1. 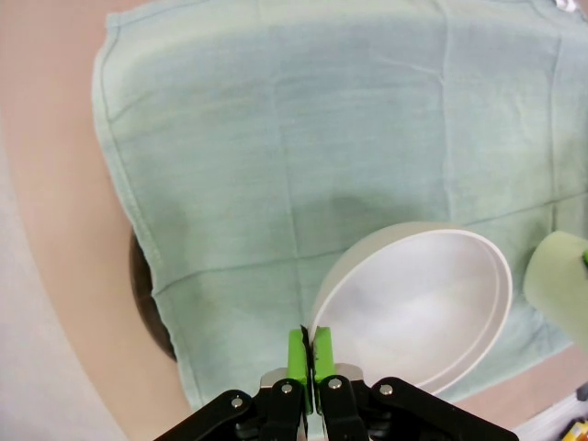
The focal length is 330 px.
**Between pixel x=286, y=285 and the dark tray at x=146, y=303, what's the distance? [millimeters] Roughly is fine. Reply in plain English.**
Roughly 96 mm in a straight line.

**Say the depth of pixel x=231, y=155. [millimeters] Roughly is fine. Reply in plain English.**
I'd estimate 187 mm.

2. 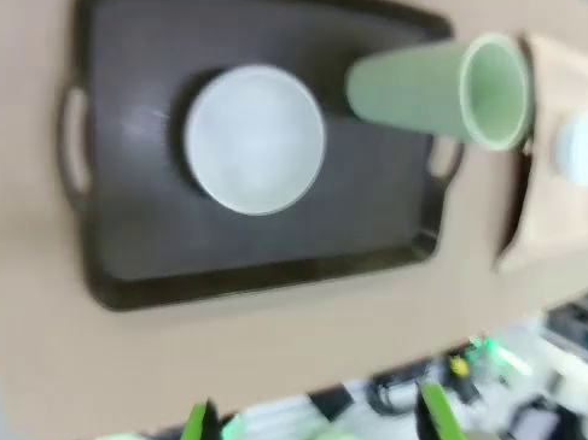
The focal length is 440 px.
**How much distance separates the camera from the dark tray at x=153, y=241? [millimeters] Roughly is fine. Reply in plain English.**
It's roughly 379 mm from the lens.

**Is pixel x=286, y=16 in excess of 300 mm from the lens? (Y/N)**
Y

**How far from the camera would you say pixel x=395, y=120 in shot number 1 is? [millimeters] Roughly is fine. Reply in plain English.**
It's about 197 mm away.

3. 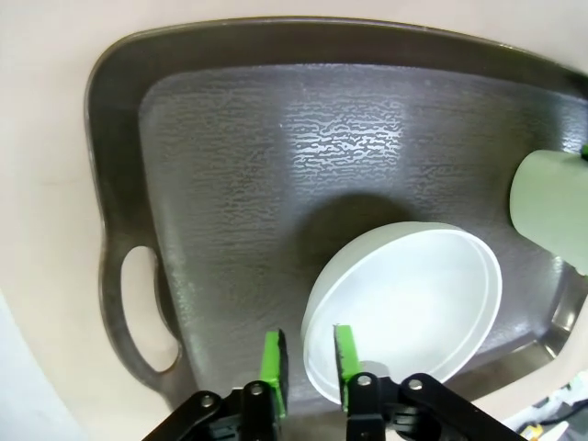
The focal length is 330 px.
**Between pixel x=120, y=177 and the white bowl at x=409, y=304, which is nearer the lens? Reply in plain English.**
Pixel x=120, y=177.

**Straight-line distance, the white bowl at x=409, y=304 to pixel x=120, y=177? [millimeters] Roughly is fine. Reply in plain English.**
Roughly 175 mm in a straight line.

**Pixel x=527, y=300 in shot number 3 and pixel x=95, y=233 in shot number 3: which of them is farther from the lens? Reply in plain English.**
Pixel x=527, y=300 in shot number 3 is the more distant one.

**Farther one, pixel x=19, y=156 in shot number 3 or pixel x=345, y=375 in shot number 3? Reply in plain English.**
Farther: pixel x=19, y=156 in shot number 3

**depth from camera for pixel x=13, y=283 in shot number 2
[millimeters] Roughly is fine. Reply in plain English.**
Maybe 320 mm.

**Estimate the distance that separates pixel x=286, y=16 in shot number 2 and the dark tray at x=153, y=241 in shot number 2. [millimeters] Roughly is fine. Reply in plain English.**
I'd say 246 mm.

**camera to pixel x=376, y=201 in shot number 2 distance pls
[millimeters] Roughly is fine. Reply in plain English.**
512 mm.

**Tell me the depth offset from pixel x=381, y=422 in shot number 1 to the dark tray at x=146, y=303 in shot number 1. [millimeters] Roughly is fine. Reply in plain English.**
117 mm farther.

